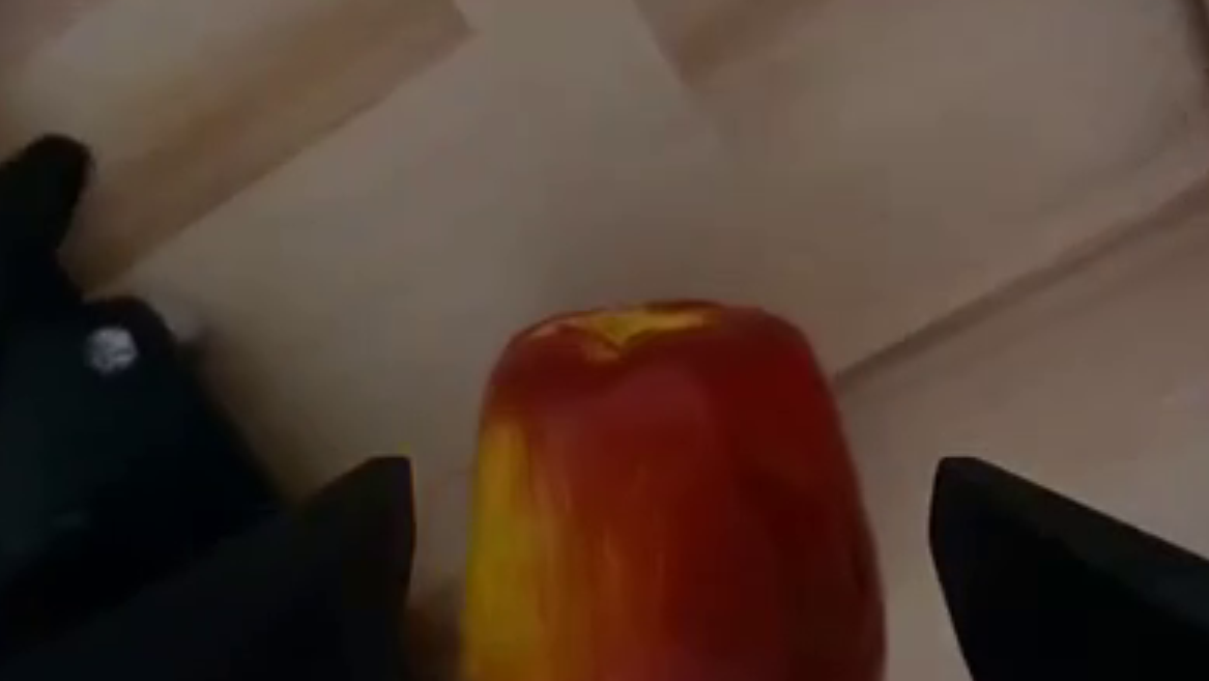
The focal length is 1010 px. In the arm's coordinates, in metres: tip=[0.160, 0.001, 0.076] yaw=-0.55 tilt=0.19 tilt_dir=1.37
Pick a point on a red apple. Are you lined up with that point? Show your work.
Red apple: pixel (666, 564)
Spot straight below the gripper: (688, 456)
Gap right in the picture ~ -0.002 m
Gap up in the picture ~ -0.013 m
Picture right, in the arm's axes = (cos(yaw), sin(yaw)) = (cos(-0.55), sin(-0.55)) = (0.853, -0.523)
Picture up, in the arm's axes = (-sin(yaw), cos(yaw)) = (0.523, 0.853)
Move = gap right * picture right + gap up * picture up = -0.002 * (0.853, -0.523) + (-0.013) * (0.523, 0.853) = (-0.009, -0.010) m
Target = tip + move = (0.160, 0.001) + (-0.009, -0.010) = (0.151, -0.009) m
Distance to move = sqrt((-0.009)**2 + (-0.010)**2) = 0.013 m
Lined up (within 0.02 m)? 0.013 < 0.02, so yes
